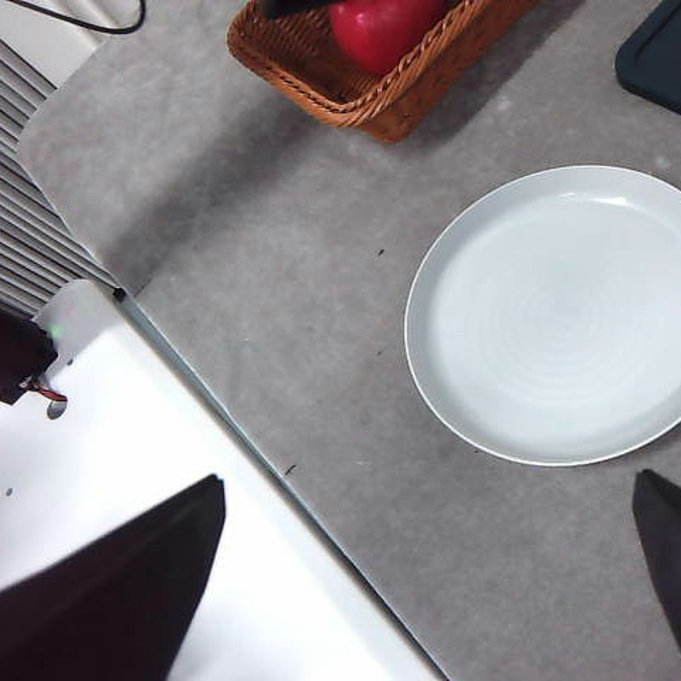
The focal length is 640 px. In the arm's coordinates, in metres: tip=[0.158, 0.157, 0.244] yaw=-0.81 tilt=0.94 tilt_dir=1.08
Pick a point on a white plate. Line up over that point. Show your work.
White plate: at (575, 304)
Spot straight below the gripper: (612, 614)
Error right in the image ≈ 0.002 m
Error up in the image ≈ 0.165 m
Image right, in the arm's axes = (cos(yaw), sin(yaw)) = (cos(-0.81), sin(-0.81)) = (0.689, -0.724)
Image up, in the arm's axes = (-sin(yaw), cos(yaw)) = (0.724, 0.689)
Move = error right × image right + error up × image up = 0.002 × (0.689, -0.724) + 0.165 × (0.724, 0.689) = (0.121, 0.112) m
Target = tip + move = (0.158, 0.157) + (0.121, 0.112) = (0.279, 0.269) m
Length of the move = √(0.121² + 0.112²) = 0.165 m
Already lined up (within 0.02 m)? 0.165 ≥ 0.02, so no
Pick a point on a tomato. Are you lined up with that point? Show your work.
Tomato: at (376, 31)
Spot straight below the gripper: (612, 614)
Error right in the image ≈ -0.103 m
Error up in the image ≈ 0.374 m
Image right, in the arm's axes = (cos(yaw), sin(yaw)) = (cos(-0.81), sin(-0.81)) = (0.689, -0.724)
Image up, in the arm's axes = (-sin(yaw), cos(yaw)) = (0.724, 0.689)
Move = error right × image right + error up × image up = -0.103 × (0.689, -0.724) + 0.374 × (0.724, 0.689) = (0.200, 0.332) m
Target = tip + move = (0.158, 0.157) + (0.200, 0.332) = (0.358, 0.489) m
Length of the move = √(0.200² + 0.332²) = 0.388 m
Lined up (within 0.02 m)? 0.388 ≥ 0.02, so no
